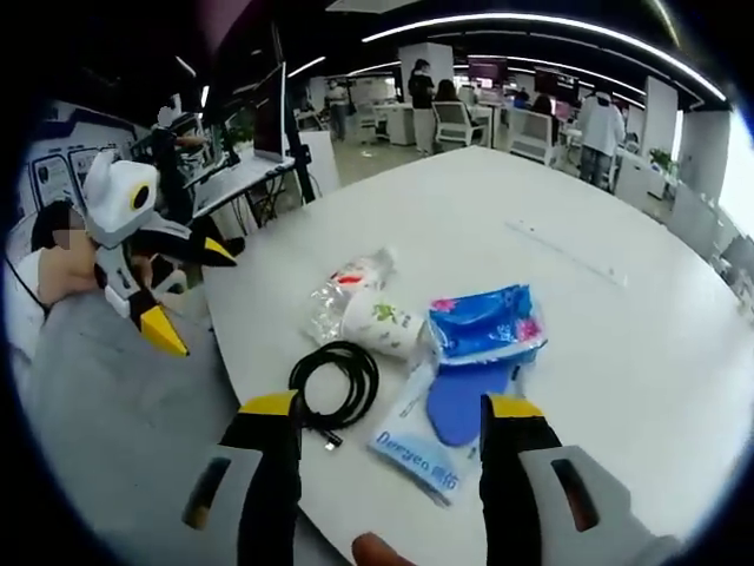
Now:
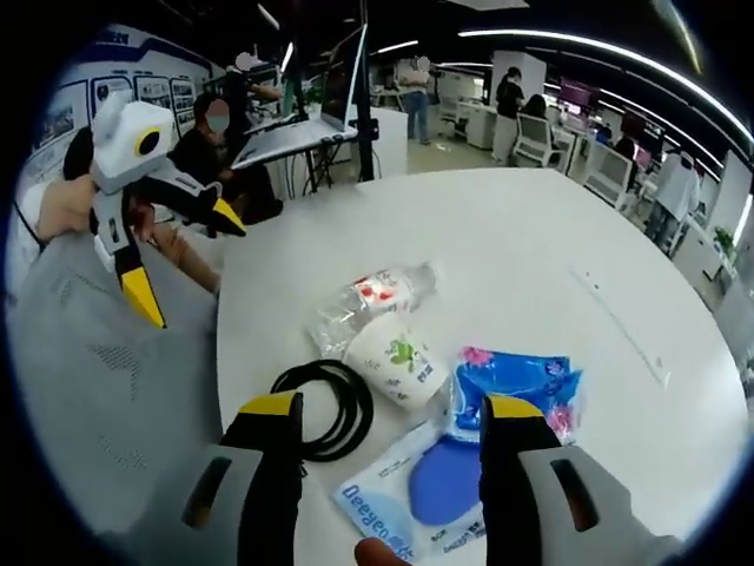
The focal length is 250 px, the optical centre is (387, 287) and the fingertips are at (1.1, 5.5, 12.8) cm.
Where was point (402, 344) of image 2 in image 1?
[381, 306]
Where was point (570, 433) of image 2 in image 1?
[540, 337]
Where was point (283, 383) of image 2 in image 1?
[297, 373]
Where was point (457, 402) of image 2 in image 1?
[439, 337]
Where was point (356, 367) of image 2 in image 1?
[352, 336]
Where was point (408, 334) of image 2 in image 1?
[383, 299]
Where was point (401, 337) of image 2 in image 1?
[379, 301]
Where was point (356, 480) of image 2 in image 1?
[384, 427]
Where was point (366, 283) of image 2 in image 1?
[338, 276]
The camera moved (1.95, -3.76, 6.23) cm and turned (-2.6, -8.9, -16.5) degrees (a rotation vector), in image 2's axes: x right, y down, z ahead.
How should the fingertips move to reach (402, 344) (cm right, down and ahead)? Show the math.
In image 1: (381, 306)
Lens distortion: small
With the camera's turn undone = (381, 306) rotated by (2.6, 8.9, 16.5) degrees = (416, 298)
Disparity in y = 298 - 344 = -46 px
Pixels from centre = 298 - 287 = 11 px
Depth = (focal length * move down - pixels from centre * move ahead) / disparity = (250 * (-3.76) - 11 * 6.23) / (-46) = (-940 - 68.53) / (-46) = -1008.53 / (-46) = 21.9 cm
Right of the camera = (x - centre x) * depth / focal length = (402 - 387) * 21.9 / 250 = 1.3 cm
Down from the camera = (y - centre y) * depth / focal length = (344 - 287) * 21.9 / 250 = 5.0 cm
From the fingertips = (right, down, depth) - fingertips = (1.3, 5.0, 21.9) - (1.1, 5.5, 12.8) = (0.2, -0.5, 9.1) cm
If I closed now, would that point be between the fingertips? no
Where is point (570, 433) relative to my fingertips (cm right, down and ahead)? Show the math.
In image 1: (540, 337)
Lens distortion: too large to triangulate
Depth by eye: about 15.5 cm
Right of the camera: about 17.1 cm
Down from the camera: about 13.7 cm
From the fingertips = (right, down, depth) - fingertips = (17.1, 13.7, 15.5) - (1.1, 5.5, 12.8) = (16.0, 8.2, 2.7) cm
If I closed now, would that point be between the fingertips? no
